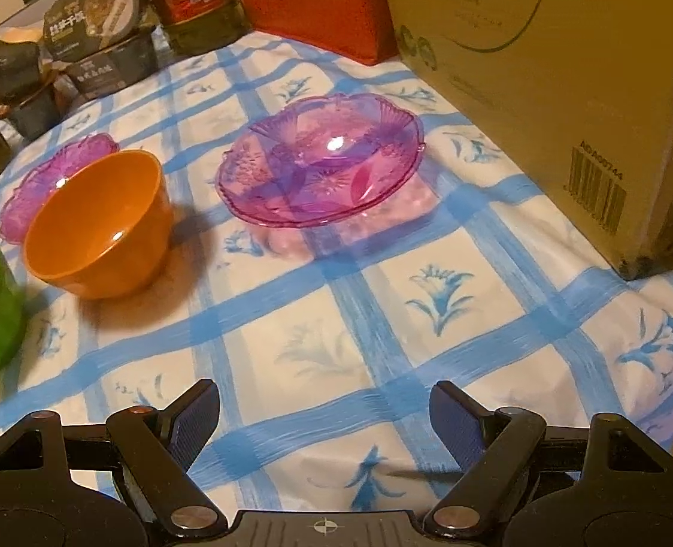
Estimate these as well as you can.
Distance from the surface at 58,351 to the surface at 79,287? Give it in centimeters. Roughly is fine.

9 centimeters

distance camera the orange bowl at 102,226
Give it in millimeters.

400 millimeters

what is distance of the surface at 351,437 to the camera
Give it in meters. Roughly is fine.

0.25 meters

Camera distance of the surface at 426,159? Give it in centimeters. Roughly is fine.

38 centimeters

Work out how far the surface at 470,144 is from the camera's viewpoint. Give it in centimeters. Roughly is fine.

39 centimeters

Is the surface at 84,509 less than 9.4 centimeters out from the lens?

yes

